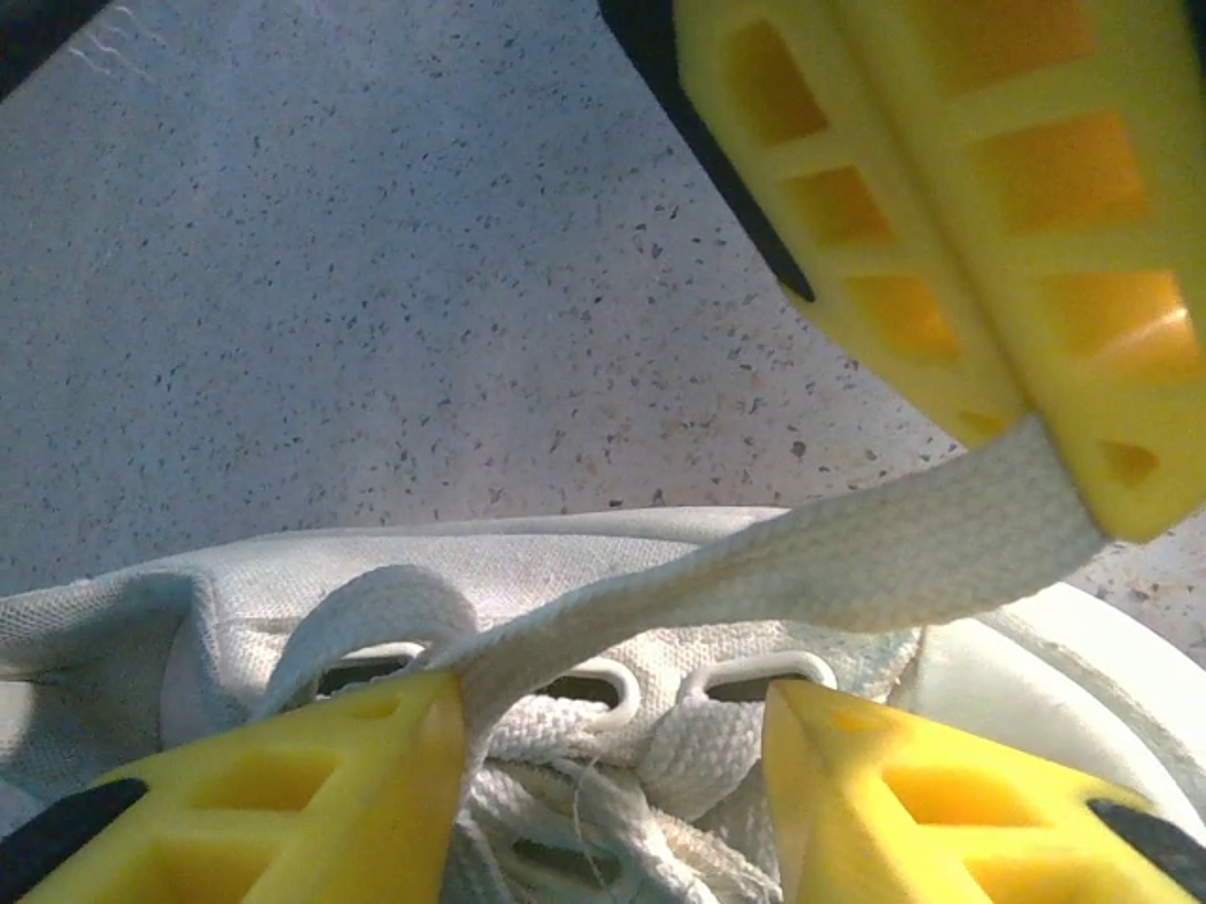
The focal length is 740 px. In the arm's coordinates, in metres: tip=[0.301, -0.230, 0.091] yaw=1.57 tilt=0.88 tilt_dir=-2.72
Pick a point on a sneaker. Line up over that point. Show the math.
Sneaker: at (617, 641)
Spot straight below the gripper: (675, 715)
Error right in the picture ≈ 0.006 m (measured parallel to the ground, though from here the point appears left of the landing spot)
Error up in the picture ≈ 0.009 m
Picture right, in the arm's axes = (cos(yaw), sin(yaw)) = (cos(1.57), sin(1.57)) = (0.001, 1.000)
Picture up, in the arm's axes = (-sin(yaw), cos(yaw)) = (-1.000, 0.001)
Move = error right × picture right + error up × picture up = 0.006 × (0.001, 1.000) + 0.009 × (-1.000, 0.001) = (-0.009, 0.006) m
Goal = tip + move = (0.301, -0.230) + (-0.009, 0.006) = (0.292, -0.224) m
Length of the move = √((-0.009)² + 0.006²) = 0.011 m
Lined up before moving (within 0.02 m)? 0.011 < 0.02, so yes
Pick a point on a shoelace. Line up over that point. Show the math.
Shoelace: at (952, 541)
Spot straight below the gripper: (675, 715)
Error right in the picture ≈ 0.043 m
Error up in the picture ≈ 0.017 m
Picture right, in the arm's axes = (cos(yaw), sin(yaw)) = (cos(1.57), sin(1.57)) = (0.001, 1.000)
Picture up, in the arm's axes = (-sin(yaw), cos(yaw)) = (-1.000, 0.001)
Move = error right × picture right + error up × picture up = 0.043 × (0.001, 1.000) + 0.017 × (-1.000, 0.001) = (-0.017, 0.043) m
Goal = tip + move = (0.301, -0.230) + (-0.017, 0.043) = (0.284, -0.187) m
Length of the move = √((-0.017)² + 0.043²) = 0.046 m
Lined up before moving (within 0.02 m)? 0.046 ≥ 0.02, so no
